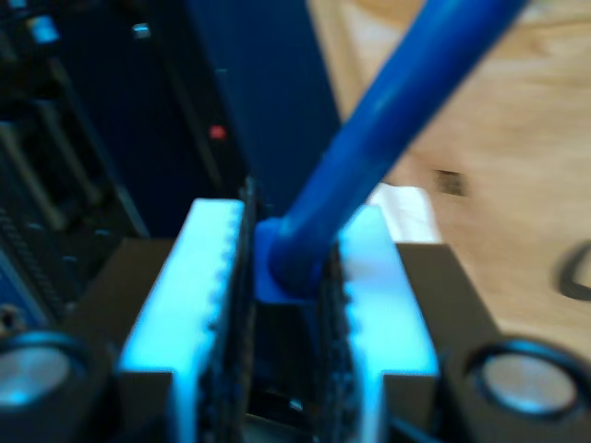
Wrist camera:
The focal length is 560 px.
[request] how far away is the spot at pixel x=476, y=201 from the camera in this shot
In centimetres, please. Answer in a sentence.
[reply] Along the camera's viewing axis, the spot at pixel x=476, y=201 is 36.7 centimetres out.
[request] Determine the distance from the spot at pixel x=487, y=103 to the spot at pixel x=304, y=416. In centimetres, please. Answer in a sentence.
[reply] The straight-line distance between the spot at pixel x=487, y=103 and the spot at pixel x=304, y=416 is 43.7 centimetres.
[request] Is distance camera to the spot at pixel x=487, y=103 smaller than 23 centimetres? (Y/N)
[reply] N
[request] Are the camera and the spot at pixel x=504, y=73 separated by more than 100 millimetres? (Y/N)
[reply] Y
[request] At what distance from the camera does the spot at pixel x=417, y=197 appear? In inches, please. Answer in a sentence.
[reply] The spot at pixel x=417, y=197 lies at roughly 15.4 inches from the camera.
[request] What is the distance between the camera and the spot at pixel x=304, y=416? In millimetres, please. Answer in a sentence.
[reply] The distance between the lens and the spot at pixel x=304, y=416 is 626 millimetres.
